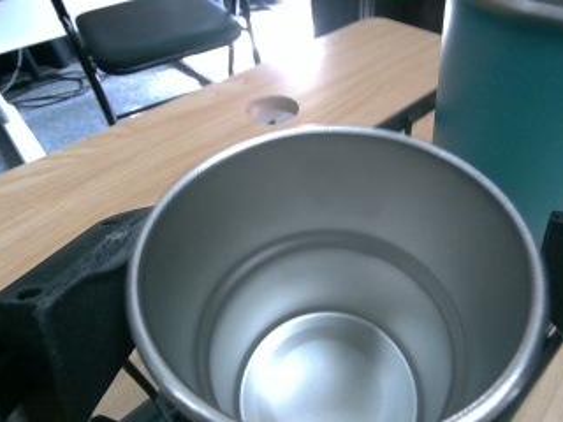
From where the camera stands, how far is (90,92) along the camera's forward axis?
5.615 ft

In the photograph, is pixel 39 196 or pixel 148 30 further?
pixel 148 30

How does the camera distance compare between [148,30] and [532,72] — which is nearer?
[532,72]

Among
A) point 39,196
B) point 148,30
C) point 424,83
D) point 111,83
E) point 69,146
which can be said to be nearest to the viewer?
point 39,196

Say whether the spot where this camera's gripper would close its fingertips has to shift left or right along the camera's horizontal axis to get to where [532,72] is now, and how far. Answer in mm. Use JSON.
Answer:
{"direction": "right", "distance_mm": 43}

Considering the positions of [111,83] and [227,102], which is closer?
[227,102]

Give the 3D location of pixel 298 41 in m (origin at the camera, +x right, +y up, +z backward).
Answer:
(0.086, 0.850, -1.909)

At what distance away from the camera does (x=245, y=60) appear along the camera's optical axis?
1.623 metres

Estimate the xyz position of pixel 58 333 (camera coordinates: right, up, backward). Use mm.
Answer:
(-34, -19, -61)

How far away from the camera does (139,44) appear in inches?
35.74

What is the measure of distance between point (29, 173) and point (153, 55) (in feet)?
2.267

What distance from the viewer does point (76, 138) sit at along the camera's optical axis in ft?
4.869

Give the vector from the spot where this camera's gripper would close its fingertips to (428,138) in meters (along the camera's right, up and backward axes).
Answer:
(0.103, 0.068, -0.195)

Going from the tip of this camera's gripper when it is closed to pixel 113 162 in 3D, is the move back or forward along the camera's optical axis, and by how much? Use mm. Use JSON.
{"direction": "forward", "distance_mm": 209}

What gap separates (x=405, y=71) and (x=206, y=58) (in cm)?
159.6

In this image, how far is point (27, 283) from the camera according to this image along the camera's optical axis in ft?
0.206

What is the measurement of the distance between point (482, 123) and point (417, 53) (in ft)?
1.161

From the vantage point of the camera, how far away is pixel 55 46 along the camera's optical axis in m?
1.756

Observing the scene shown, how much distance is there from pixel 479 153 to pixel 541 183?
0.066ft

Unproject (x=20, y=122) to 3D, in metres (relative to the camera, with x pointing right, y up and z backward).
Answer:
(-0.973, 0.332, -1.505)

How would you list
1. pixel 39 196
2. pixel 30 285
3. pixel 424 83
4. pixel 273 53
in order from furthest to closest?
pixel 273 53 > pixel 424 83 > pixel 39 196 > pixel 30 285

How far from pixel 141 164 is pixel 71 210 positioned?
0.061 m

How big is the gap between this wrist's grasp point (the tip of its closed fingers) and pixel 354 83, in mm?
306

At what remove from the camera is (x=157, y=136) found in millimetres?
343

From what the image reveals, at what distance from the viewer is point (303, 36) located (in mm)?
1956

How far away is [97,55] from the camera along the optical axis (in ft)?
2.981

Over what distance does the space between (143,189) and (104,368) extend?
0.239m
